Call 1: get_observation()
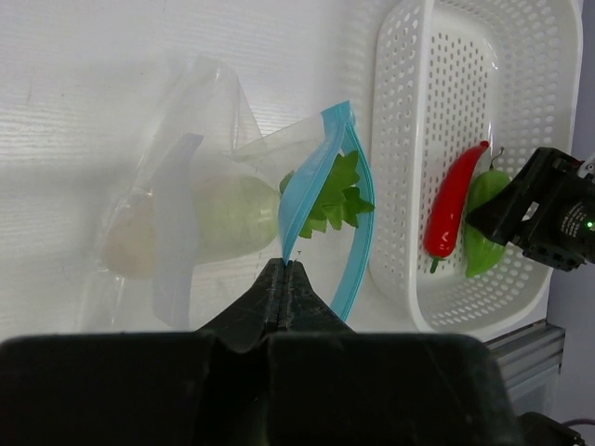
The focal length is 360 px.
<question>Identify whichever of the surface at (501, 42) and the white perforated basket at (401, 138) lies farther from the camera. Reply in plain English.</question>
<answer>The surface at (501, 42), by depth.</answer>
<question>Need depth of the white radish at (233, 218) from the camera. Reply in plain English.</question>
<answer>About 30 centimeters from the camera.</answer>
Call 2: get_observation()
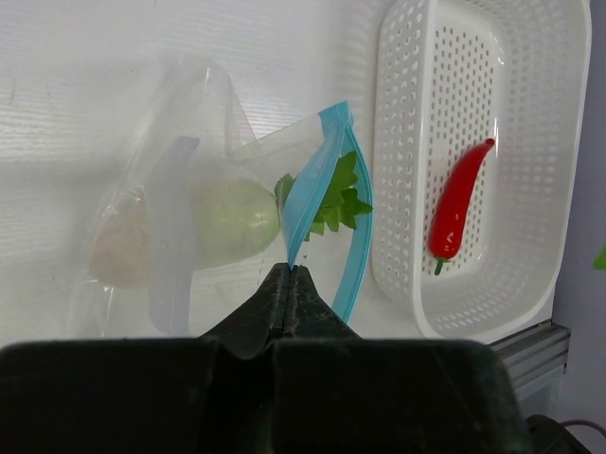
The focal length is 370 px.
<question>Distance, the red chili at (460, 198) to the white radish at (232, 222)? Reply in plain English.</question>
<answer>About 25 centimeters, straight-line.</answer>
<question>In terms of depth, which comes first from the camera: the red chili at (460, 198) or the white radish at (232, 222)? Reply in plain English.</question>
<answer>Going with the white radish.</answer>
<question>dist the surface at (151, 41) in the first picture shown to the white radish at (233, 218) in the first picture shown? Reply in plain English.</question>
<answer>They're about 14 centimeters apart.</answer>
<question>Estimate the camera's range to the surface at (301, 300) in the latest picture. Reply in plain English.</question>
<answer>Roughly 10 centimeters from the viewpoint.</answer>
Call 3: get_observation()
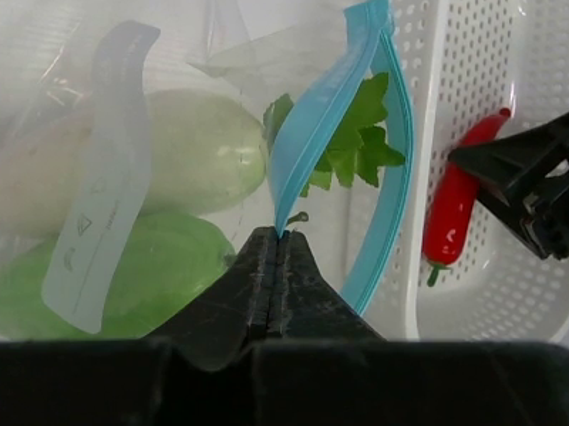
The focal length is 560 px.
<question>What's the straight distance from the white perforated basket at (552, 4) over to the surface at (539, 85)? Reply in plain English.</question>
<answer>Roughly 7 centimeters.</answer>
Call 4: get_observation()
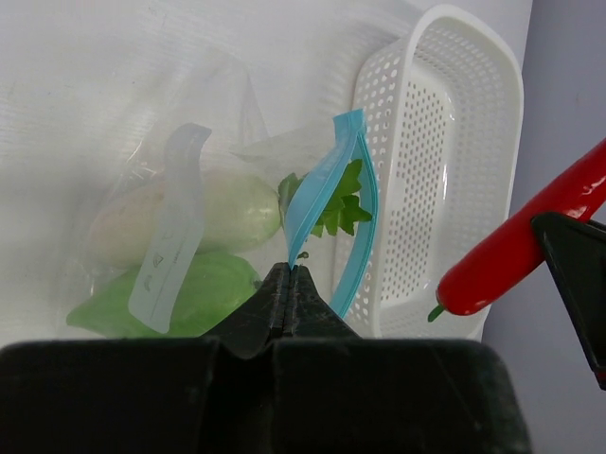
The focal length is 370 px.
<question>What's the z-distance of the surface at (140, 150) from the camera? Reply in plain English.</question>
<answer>Close to 27 centimeters.</answer>
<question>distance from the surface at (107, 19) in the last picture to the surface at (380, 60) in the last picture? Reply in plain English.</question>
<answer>approx 23 centimeters</answer>
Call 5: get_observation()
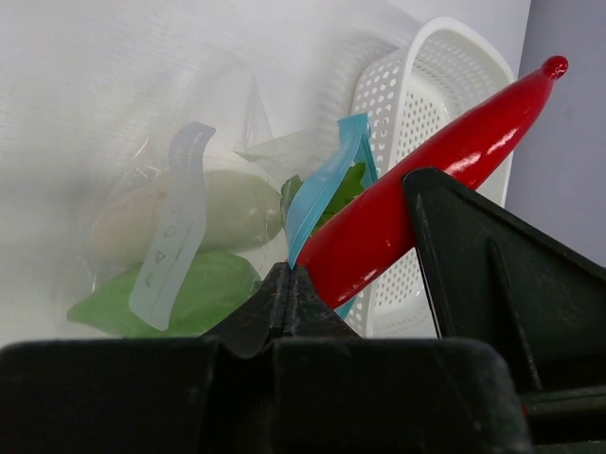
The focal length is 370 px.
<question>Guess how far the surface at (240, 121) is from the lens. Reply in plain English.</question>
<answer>Its depth is about 32 centimeters.</answer>
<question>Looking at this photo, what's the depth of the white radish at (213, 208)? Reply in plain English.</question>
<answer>I'd say 31 centimeters.</answer>
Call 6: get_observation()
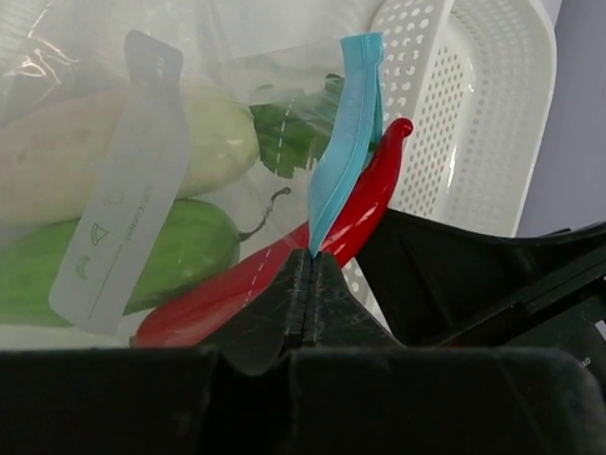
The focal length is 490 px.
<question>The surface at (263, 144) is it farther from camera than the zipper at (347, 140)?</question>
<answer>Yes.</answer>
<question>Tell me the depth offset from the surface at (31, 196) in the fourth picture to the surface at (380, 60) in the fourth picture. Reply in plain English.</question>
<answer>Depth difference is 12 centimeters.</answer>
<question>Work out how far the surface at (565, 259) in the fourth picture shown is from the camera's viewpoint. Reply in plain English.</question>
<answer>The camera is 19 centimeters from the surface at (565, 259) in the fourth picture shown.</answer>
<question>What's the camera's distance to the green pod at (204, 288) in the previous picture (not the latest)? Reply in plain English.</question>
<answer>Maybe 31 centimeters.</answer>
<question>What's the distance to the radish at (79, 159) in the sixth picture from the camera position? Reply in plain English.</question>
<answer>22 centimeters or so.</answer>
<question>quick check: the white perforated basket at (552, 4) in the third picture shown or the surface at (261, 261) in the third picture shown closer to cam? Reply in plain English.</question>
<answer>The closer one is the surface at (261, 261) in the third picture shown.</answer>
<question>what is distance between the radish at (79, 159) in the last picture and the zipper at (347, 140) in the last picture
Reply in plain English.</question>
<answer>Around 13 centimeters, point to point.</answer>
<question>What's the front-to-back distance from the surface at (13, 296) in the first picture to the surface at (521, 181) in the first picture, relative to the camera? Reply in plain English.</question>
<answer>Looks like 11 centimeters.</answer>
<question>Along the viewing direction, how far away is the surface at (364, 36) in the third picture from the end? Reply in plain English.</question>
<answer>I'd estimate 39 centimeters.</answer>
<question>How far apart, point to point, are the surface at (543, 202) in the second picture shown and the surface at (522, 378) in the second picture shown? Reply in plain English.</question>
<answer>It's about 32 centimeters.</answer>
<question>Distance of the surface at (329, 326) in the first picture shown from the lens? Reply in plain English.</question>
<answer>Approximately 8 centimeters.</answer>
